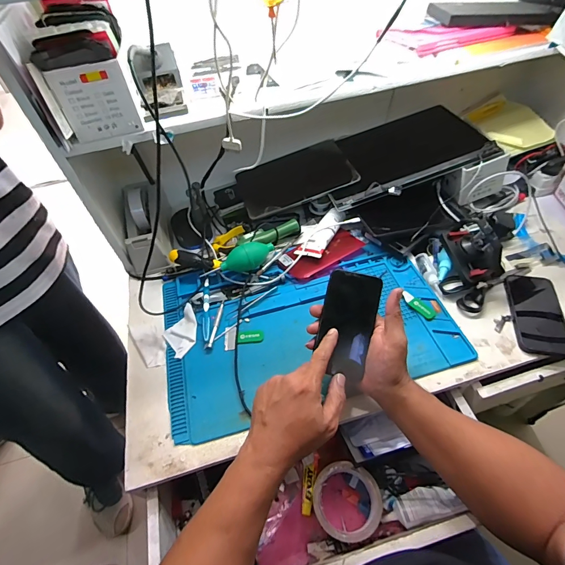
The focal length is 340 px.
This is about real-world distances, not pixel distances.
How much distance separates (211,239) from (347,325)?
0.38 m

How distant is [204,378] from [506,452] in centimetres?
41.9

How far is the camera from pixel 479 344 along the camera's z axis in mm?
545

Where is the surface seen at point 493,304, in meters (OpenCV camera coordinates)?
(0.368, 0.038, 0.587)

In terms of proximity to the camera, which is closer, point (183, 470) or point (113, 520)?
point (183, 470)

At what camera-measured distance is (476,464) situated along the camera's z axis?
392mm

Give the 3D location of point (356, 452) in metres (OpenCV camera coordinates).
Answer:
(0.110, 0.253, 0.500)

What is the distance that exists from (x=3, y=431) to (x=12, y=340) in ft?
0.88

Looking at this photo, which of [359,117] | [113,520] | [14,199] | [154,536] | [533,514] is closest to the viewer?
[533,514]

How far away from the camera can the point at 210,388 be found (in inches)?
21.05

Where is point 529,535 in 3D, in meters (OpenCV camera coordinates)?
(0.270, 0.276, 0.367)

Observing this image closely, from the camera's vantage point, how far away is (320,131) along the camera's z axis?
77.5 centimetres

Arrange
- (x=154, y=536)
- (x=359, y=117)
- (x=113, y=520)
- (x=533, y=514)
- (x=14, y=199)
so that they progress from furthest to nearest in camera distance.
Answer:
(x=113, y=520) > (x=359, y=117) > (x=14, y=199) > (x=154, y=536) > (x=533, y=514)

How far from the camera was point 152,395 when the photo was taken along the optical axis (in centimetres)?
53.0

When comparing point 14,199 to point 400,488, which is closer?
point 400,488

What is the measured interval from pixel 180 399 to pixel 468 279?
20.53 inches

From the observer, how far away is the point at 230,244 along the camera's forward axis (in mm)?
701

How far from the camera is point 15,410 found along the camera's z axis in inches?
28.80

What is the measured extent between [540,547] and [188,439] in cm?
43.6

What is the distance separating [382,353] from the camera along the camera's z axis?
1.404 ft

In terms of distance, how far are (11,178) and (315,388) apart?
2.137ft

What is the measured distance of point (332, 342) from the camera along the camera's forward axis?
442 mm

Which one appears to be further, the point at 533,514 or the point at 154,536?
the point at 154,536
